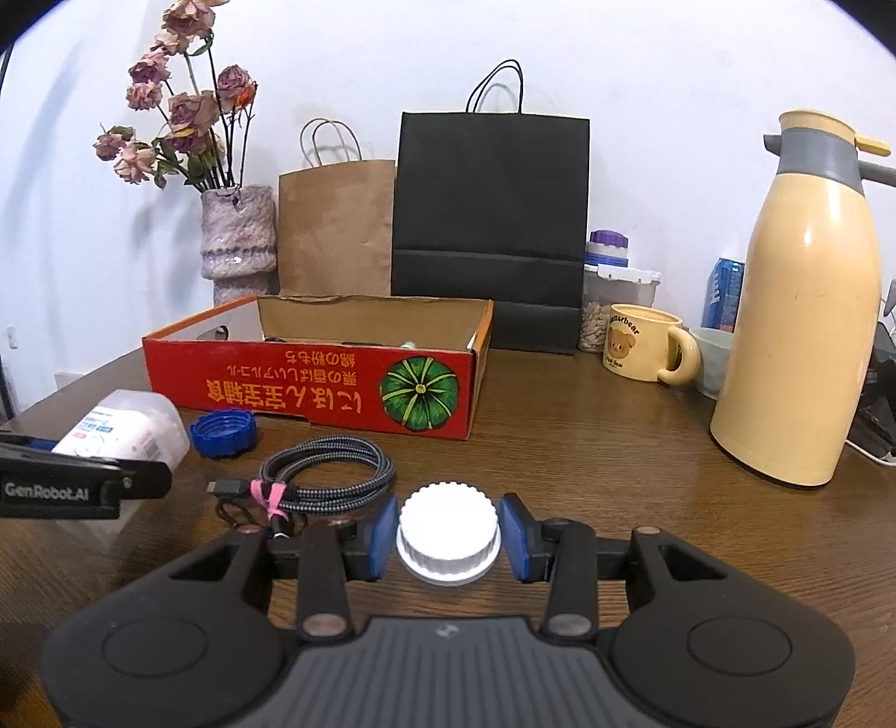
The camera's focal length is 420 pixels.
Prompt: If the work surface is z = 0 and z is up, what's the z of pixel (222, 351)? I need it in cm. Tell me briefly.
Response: Relative to the work surface, the height of pixel (222, 351) is 6.2 centimetres.

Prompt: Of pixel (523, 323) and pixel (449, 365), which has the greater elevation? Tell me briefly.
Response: The one that's higher is pixel (449, 365).

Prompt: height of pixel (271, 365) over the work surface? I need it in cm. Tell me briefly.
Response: Pixel (271, 365) is 5.2 centimetres above the work surface.

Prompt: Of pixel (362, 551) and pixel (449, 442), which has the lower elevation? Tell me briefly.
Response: The one that's lower is pixel (449, 442).

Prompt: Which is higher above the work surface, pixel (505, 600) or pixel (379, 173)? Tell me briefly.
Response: Of pixel (505, 600) and pixel (379, 173), pixel (379, 173) is higher.

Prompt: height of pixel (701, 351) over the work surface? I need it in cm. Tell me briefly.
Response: Relative to the work surface, the height of pixel (701, 351) is 5.5 centimetres.

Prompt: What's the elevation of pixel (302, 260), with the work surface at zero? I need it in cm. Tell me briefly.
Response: Measured up from the work surface, pixel (302, 260) is at 11.0 centimetres.

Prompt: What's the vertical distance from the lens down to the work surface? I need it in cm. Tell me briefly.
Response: The lens's height over the work surface is 15.6 centimetres.

